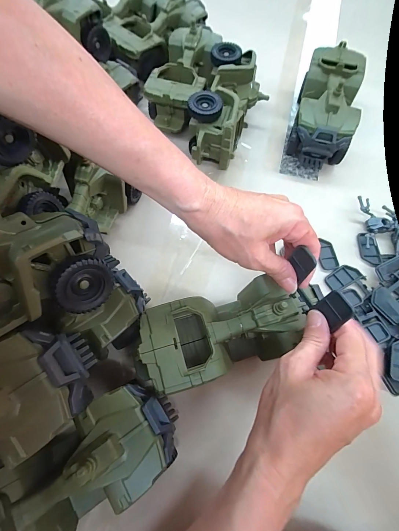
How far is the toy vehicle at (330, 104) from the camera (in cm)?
40.8
